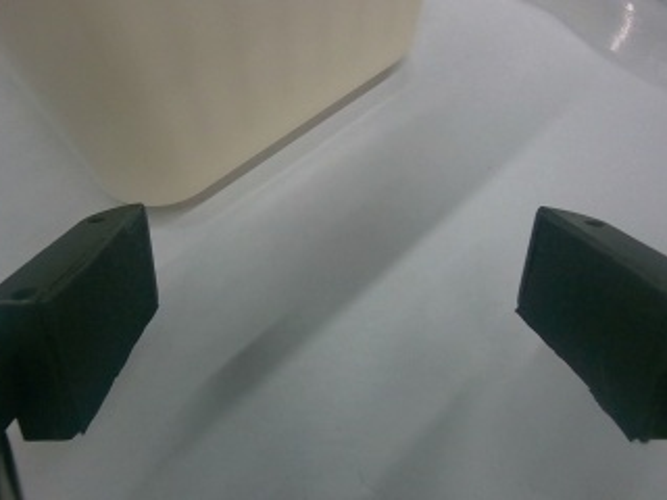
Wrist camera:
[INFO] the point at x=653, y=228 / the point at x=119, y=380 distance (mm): 156
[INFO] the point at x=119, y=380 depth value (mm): 112
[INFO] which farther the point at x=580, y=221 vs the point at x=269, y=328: point at x=269, y=328
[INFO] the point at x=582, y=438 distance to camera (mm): 106
